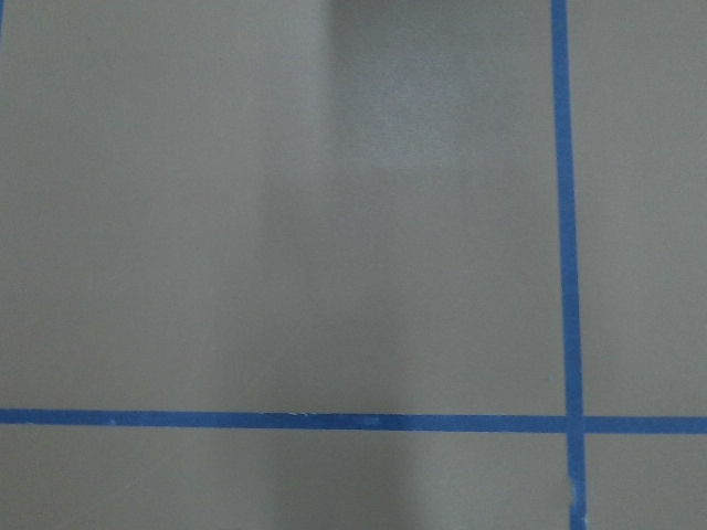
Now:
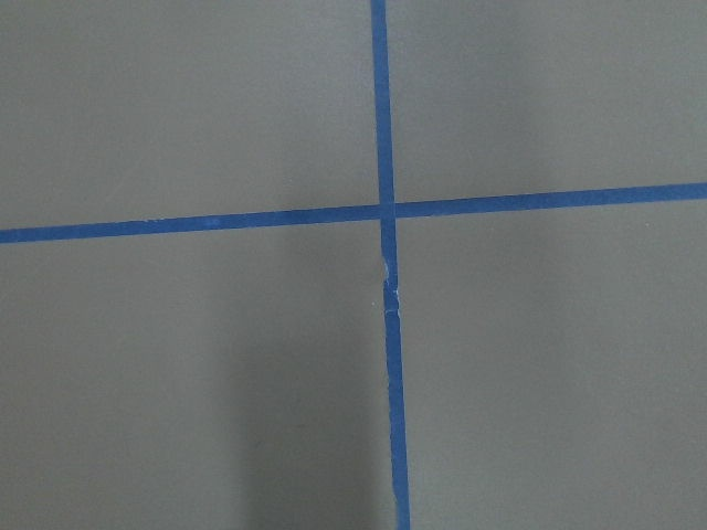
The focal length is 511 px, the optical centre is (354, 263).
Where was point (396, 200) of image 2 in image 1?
[585, 413]
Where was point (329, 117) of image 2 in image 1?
[508, 311]
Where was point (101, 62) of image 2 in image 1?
[247, 228]
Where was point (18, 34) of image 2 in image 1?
[153, 188]
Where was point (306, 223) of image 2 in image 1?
[480, 431]
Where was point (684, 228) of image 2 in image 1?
out of view
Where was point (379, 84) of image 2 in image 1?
[566, 278]
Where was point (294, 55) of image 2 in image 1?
[468, 238]
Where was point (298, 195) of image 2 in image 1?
[471, 398]
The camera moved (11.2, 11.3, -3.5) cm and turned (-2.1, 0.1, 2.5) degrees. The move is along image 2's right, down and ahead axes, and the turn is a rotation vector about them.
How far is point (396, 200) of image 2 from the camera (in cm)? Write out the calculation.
Match in image 1: (585, 413)
Lens distortion: small
Corrected for the turn = (585, 413) rotated by (2.1, -0.1, -2.5) degrees = (588, 383)
Parallax in x = 588 − 396 = 192 px
Pixels from centre = 588 − 354 = 234 px
Depth = (focal length × move right − pixels from centre × move ahead) / parallax = (511 × 11.2 − 234 × (-3.5)) / 192 = (5723.2 − (-819)) / 192 = 6542.2 / 192 = 34.1 cm
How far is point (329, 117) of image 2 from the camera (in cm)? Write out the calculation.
Match in image 1: (508, 311)
Lens distortion: small
Corrected for the turn = (508, 311) rotated by (2.1, -0.1, -2.5) degrees = (508, 285)
Parallax in x = 508 − 329 = 179 px
Pixels from centre = 508 − 354 = 154 px
Depth = (focal length × move right − pixels from centre × move ahead) / parallax = (511 × 11.2 − 154 × (-3.5)) / 179 = (5723.2 − (-539)) / 179 = 6262.2 / 179 = 35.0 cm
